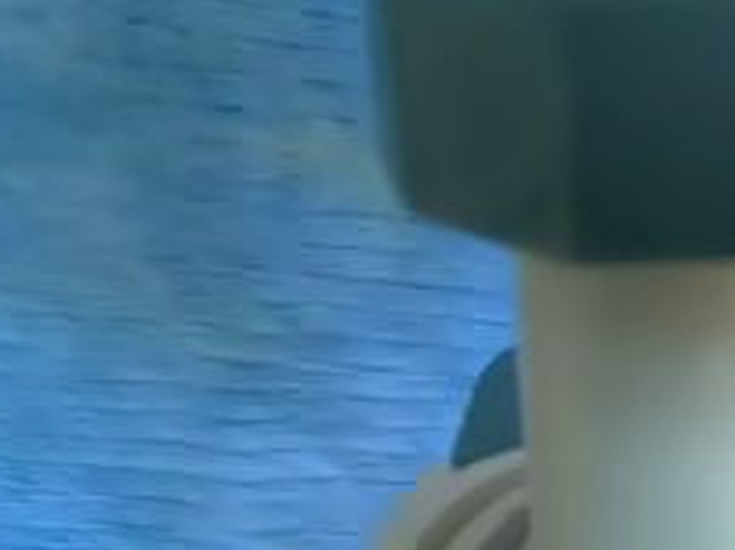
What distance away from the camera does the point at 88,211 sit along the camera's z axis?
26.4cm

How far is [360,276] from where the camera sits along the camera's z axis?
0.266m

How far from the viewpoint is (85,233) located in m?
0.265

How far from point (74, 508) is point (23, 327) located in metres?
0.044

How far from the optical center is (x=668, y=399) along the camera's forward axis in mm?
64

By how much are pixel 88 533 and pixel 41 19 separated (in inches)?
4.58

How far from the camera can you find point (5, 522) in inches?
11.38

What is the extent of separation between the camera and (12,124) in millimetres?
259

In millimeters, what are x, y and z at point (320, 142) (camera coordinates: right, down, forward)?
(-9, -28, 257)

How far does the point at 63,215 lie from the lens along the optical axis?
264 millimetres

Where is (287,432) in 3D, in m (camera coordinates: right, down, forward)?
(-0.016, 0.036, 0.279)

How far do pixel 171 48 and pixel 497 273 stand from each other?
83mm

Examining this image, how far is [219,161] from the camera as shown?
0.259 metres

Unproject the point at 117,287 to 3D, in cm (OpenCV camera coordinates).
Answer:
(-5.1, 0.2, 26.9)

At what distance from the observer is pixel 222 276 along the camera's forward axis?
267 millimetres
